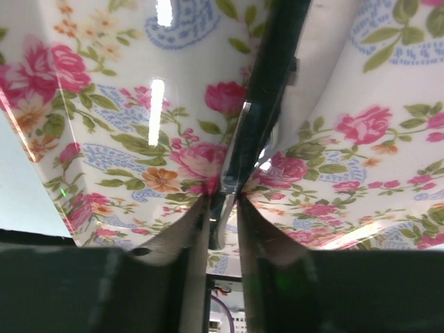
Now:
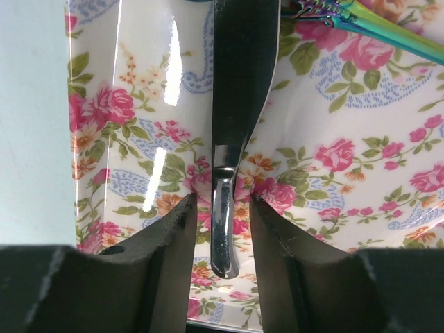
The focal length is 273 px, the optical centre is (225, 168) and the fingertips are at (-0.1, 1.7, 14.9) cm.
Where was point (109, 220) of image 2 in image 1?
[94, 191]
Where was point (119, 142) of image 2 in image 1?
[81, 114]
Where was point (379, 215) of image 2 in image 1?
[407, 187]
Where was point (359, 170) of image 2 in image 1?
[392, 142]
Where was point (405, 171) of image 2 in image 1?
out of view
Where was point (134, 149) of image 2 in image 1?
[101, 121]
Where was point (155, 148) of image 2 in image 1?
[127, 119]
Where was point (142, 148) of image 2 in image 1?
[112, 120]
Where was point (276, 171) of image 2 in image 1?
[284, 144]
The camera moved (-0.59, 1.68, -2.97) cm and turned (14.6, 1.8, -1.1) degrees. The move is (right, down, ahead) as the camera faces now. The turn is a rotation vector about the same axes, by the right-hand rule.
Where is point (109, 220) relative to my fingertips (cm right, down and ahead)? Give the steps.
Same point in image 1: (94, 191)
Lens distortion: small
With the camera's turn undone = (94, 191) rotated by (-14.6, -1.8, 1.1) degrees = (74, 262)
Disparity in y = 262 - 220 = 42 px
Pixels from centre = 262 - 168 = 94 px
Depth = (focal length * move down - pixels from centre * move ahead) / disparity = (273 * 1.68 - 94 * (-2.97)) / 42 = (458.64 - (-279.18)) / 42 = 737.82 / 42 = 17.6 cm
Right of the camera = (x - centre x) * depth / focal length = (109 - 225) * 17.6 / 273 = -7.5 cm
Down from the camera = (y - centre y) * depth / focal length = (220 - 168) * 17.6 / 273 = 3.4 cm
Offset = (right, down, depth) - fingertips = (-7.5, 3.4, 17.6) - (-0.1, 1.7, 14.9) = (-7.4, 1.7, 2.7) cm
If I closed now, would that point be between the fingertips? no
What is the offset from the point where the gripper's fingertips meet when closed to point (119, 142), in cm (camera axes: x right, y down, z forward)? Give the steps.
Same point in image 1: (81, 114)
Lens distortion: small
With the camera's turn undone = (81, 114) rotated by (-14.6, -1.8, 1.1) degrees = (73, 181)
Disparity in x = 73 - 119 = -46 px
Pixels from centre = 73 - 225 = -152 px
Depth = (focal length * move right - pixels from centre * move ahead) / disparity = (273 * (-0.59) - (-152) * (-2.97)) / (-46) = (-161.07 - 451.44) / (-46) = -612.51 / (-46) = 13.3 cm
Right of the camera = (x - centre x) * depth / focal length = (119 - 225) * 13.3 / 273 = -5.2 cm
Down from the camera = (y - centre y) * depth / focal length = (142 - 168) * 13.3 / 273 = -1.3 cm
Offset = (right, down, depth) - fingertips = (-5.2, -1.3, 13.3) - (-0.1, 1.7, 14.9) = (-5.1, -3.0, -1.6) cm
If I closed now, would that point be between the fingertips? no
